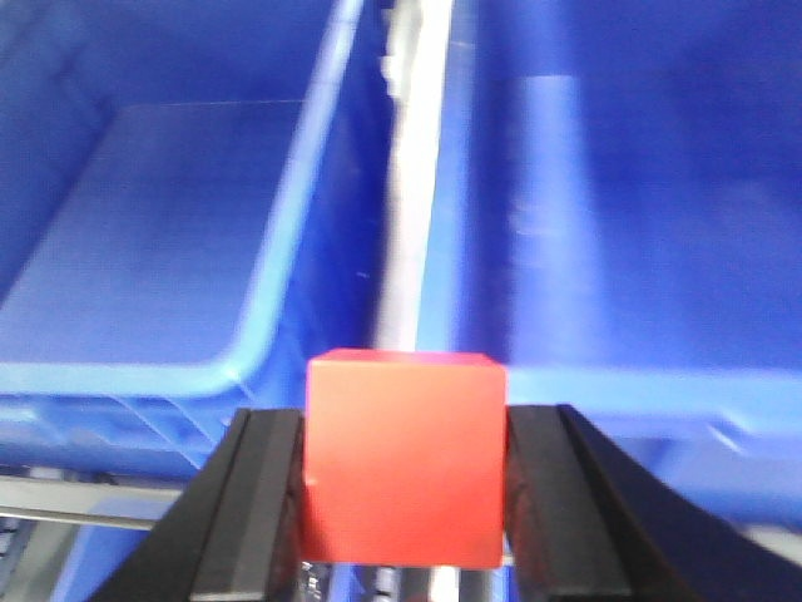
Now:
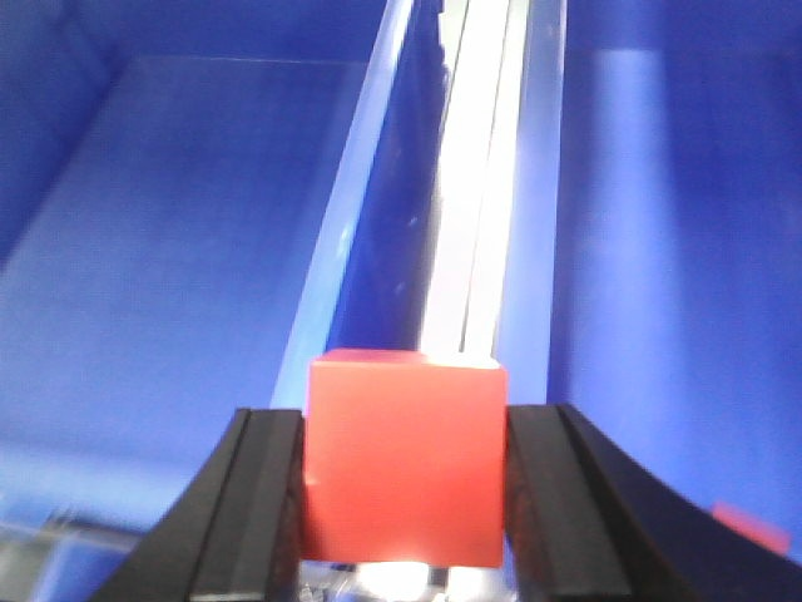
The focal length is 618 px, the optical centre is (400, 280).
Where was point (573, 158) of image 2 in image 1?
[506, 163]
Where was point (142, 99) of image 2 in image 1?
[132, 140]
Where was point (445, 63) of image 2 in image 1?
[390, 93]
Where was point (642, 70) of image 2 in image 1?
[562, 90]
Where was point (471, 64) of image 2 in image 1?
[417, 94]
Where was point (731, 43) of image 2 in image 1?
[634, 63]
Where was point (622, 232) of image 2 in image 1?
[548, 218]
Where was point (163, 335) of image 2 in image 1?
[156, 328]
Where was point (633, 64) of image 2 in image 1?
[554, 86]
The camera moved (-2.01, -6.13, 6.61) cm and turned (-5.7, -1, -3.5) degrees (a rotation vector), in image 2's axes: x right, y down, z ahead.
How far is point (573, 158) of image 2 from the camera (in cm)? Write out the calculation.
Match in image 1: (506, 163)
Lens distortion: small
Without the rotation = (506, 163) rotated by (5.7, 1, 3.5) degrees = (529, 105)
Parallax in y = 105 - 158 = -53 px
Pixels from centre = 105 - 280 = -175 px
Depth = (focal length * move down - pixels from centre * move ahead) / parallax = (618 * (-6.13) - (-175) * 6.61) / (-53) = (-3788.34 - (-1156.75)) / (-53) = -2631.59 / (-53) = 49.7 cm
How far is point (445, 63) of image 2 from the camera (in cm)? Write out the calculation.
Match in image 1: (390, 93)
Lens distortion: small
Without the rotation = (390, 93) rotated by (5.7, 1, 3.5) degrees = (414, 24)
Parallax in y = 24 - 63 = -39 px
Pixels from centre = 24 - 280 = -256 px
Depth = (focal length * move down - pixels from centre * move ahead) / parallax = (618 * (-6.13) - (-256) * 6.61) / (-39) = (-3788.34 - (-1692.16)) / (-39) = -2096.18 / (-39) = 53.7 cm
